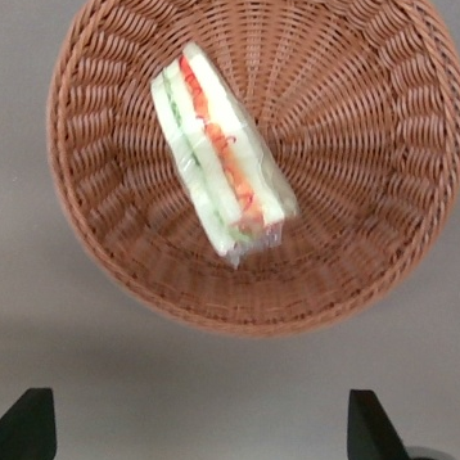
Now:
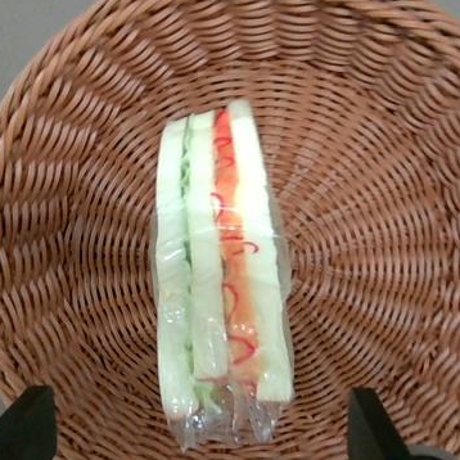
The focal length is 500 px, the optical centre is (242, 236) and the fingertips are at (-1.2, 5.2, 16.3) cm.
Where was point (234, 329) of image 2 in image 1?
[238, 191]
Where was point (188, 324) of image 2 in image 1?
[211, 200]
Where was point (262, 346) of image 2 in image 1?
[256, 193]
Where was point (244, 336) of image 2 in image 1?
[246, 192]
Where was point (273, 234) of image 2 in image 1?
[241, 125]
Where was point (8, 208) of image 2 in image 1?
[76, 151]
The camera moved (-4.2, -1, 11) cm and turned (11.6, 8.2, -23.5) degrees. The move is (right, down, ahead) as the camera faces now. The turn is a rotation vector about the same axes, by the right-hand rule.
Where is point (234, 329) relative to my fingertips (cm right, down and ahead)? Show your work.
Match in image 1: (238, 191)
Lens distortion: small
Without the rotation = (238, 191) rotated by (-11.6, -8.2, 23.5) degrees = (165, 277)
Shift in x = 165 - 234 = -69 px
Pixels from centre = 165 - 242 = -77 px
Depth = (focal length * move right - pixels from centre * move ahead) / shift = (500 * (-4.2) - (-77) * 11) / (-69) = (-2100 - (-847)) / (-69) = -1253 / (-69) = 18.2 cm
Right of the camera = (x - centre x) * depth / focal length = (234 - 242) * 18.2 / 500 = -0.3 cm
Down from the camera = (y - centre y) * depth / focal length = (329 - 236) * 18.2 / 500 = 3.4 cm
From the fingertips = (right, down, depth) - fingertips = (-0.3, 3.4, 18.2) - (-1.2, 5.2, 16.3) = (0.9, -1.8, 1.9) cm
Between the fingers? no
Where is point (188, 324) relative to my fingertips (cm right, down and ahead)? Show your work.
Match in image 1: (211, 200)
Lens distortion: small
Without the rotation = (211, 200) rotated by (-11.6, -8.2, 23.5) degrees = (136, 275)
Shift in x = 136 - 188 = -52 px
Pixels from centre = 136 - 242 = -106 px
Depth = (focal length * move right - pixels from centre * move ahead) / shift = (500 * (-4.2) - (-106) * 11) / (-52) = (-2100 - (-1166)) / (-52) = -934 / (-52) = 18.0 cm
Right of the camera = (x - centre x) * depth / focal length = (188 - 242) * 18.0 / 500 = -1.9 cm
Down from the camera = (y - centre y) * depth / focal length = (324 - 236) * 18.0 / 500 = 3.2 cm
From the fingertips = (right, down, depth) - fingertips = (-1.9, 3.2, 18.0) - (-1.2, 5.2, 16.3) = (-0.7, -2.0, 1.7) cm
Between the fingers? no
